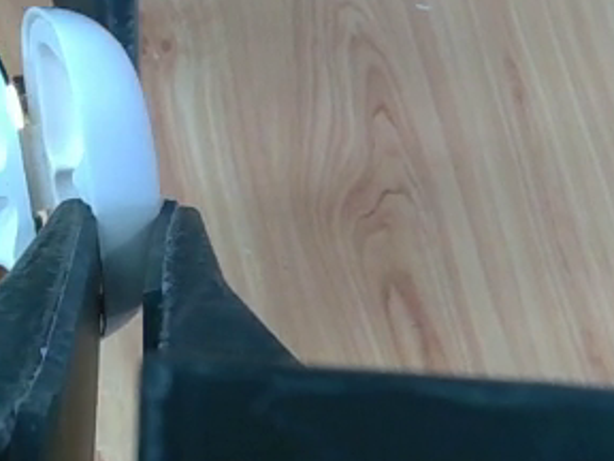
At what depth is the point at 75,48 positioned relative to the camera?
0.427 ft

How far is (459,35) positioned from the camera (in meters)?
0.465

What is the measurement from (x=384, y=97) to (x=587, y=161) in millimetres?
101

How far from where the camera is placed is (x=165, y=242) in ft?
0.404

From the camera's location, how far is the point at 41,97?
0.462ft

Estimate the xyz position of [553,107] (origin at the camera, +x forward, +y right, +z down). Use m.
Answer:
(0.467, 0.117, -0.061)

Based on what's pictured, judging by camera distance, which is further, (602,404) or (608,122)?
(608,122)

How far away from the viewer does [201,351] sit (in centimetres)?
8.8

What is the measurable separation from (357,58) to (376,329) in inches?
5.15

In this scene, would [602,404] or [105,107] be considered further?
[105,107]

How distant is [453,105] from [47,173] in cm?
34.1

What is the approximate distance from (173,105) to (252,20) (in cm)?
5.9

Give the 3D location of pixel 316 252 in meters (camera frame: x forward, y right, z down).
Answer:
(0.445, 0.003, 0.010)

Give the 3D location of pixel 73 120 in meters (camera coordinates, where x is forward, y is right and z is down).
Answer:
(0.134, -0.035, -0.016)

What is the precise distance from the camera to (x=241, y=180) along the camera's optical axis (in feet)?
1.456

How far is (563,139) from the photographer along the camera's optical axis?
46.6 centimetres

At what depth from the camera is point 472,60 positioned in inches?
18.29

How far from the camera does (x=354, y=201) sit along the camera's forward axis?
1.477 feet

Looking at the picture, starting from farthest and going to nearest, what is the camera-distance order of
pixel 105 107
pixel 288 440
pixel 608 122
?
1. pixel 608 122
2. pixel 105 107
3. pixel 288 440

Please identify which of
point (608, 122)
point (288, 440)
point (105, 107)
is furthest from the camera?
point (608, 122)

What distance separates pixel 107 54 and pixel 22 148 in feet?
0.075

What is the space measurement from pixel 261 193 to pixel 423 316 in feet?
0.309
